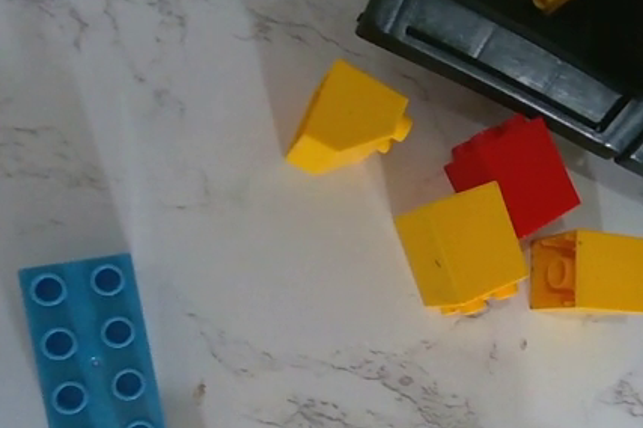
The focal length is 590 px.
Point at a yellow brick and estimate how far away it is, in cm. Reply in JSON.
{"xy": [582, 269], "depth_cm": 23.3}
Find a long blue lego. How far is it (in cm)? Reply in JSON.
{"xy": [83, 309], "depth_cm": 17.6}
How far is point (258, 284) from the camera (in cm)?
21.6
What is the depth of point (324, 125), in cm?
19.7
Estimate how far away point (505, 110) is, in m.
0.26
